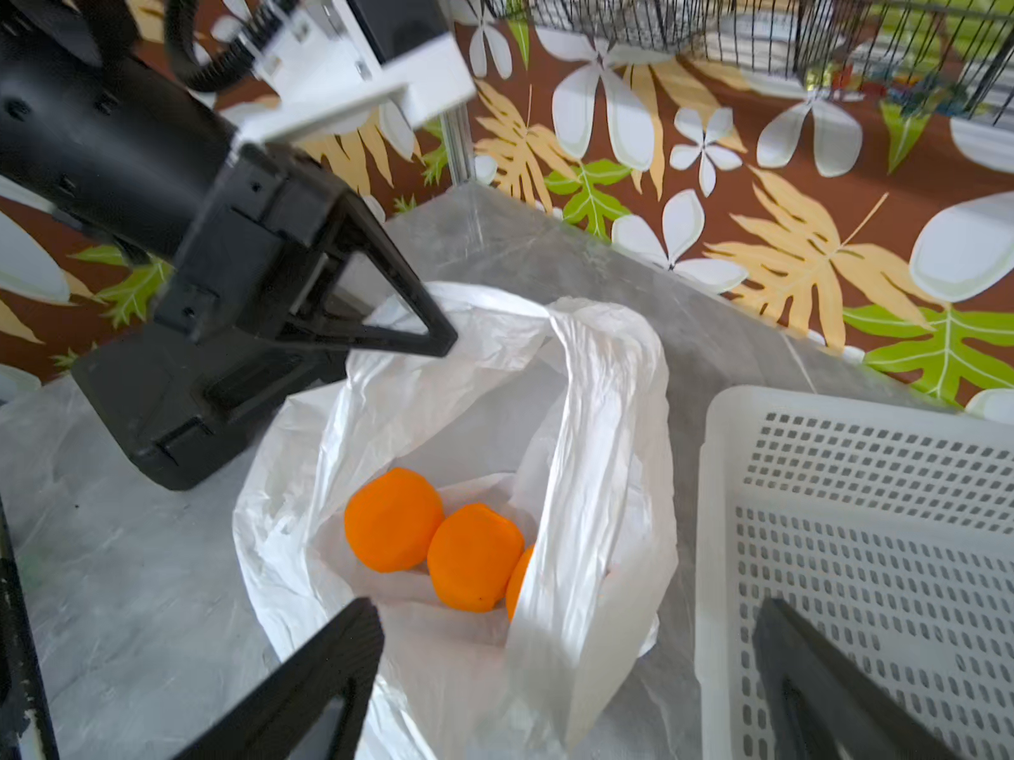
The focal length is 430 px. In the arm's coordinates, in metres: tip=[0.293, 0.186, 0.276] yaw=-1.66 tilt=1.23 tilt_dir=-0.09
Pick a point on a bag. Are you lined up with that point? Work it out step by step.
Bag: pixel (584, 399)
Going straight down, the gripper lands at: (574, 755)
Gap right in the picture ≈ 0.005 m
Gap up in the picture ≈ 0.086 m
Picture right, in the arm's axes = (cos(yaw), sin(yaw)) = (cos(-1.66), sin(-1.66)) = (-0.089, -0.996)
Picture up, in the arm's axes = (-sin(yaw), cos(yaw)) = (0.996, -0.089)
Move = gap right · picture right + gap up · picture up = 0.005 · (-0.089, -0.996) + 0.086 · (0.996, -0.089) = (0.085, -0.013) m
New position = tip + move = (0.293, 0.186) + (0.085, -0.013) = (0.378, 0.173) m
Distance to move = √(0.085² + (-0.013)²) = 0.086 m
Lined up (within 0.02 m)? 0.086 ≥ 0.02, so no
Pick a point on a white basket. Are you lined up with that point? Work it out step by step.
White basket: pixel (972, 547)
Going straight down, the gripper lands at: (574, 755)
Gap right in the picture ≈ 0.338 m
Gap up in the picture ≈ 0.128 m
Picture right, in the arm's axes = (cos(yaw), sin(yaw)) = (cos(-1.66), sin(-1.66)) = (-0.089, -0.996)
Picture up, in the arm's axes = (-sin(yaw), cos(yaw)) = (0.996, -0.089)
Move = gap right · picture right + gap up · picture up = 0.338 · (-0.089, -0.996) + 0.128 · (0.996, -0.089) = (0.097, -0.348) m
New position = tip + move = (0.293, 0.186) + (0.097, -0.348) = (0.390, -0.162) m
Distance to move = √(0.097² + (-0.348)²) = 0.361 m
Lined up (within 0.02 m)? 0.361 ≥ 0.02, so no
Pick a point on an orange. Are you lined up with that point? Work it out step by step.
Orange: pixel (393, 513)
Going straight down, the gripper lands at: (574, 755)
Gap right in the picture ≈ -0.144 m
Gap up in the picture ≈ 0.136 m
Picture right, in the arm's axes = (cos(yaw), sin(yaw)) = (cos(-1.66), sin(-1.66)) = (-0.089, -0.996)
Picture up, in the arm's axes = (-sin(yaw), cos(yaw)) = (0.996, -0.089)
Move = gap right · picture right + gap up · picture up = -0.144 · (-0.089, -0.996) + 0.136 · (0.996, -0.089) = (0.148, 0.131) m
New position = tip + move = (0.293, 0.186) + (0.148, 0.131) = (0.441, 0.317) m
Distance to move = √(0.148² + 0.131²) = 0.198 m
Lined up (within 0.02 m)? 0.198 ≥ 0.02, so no
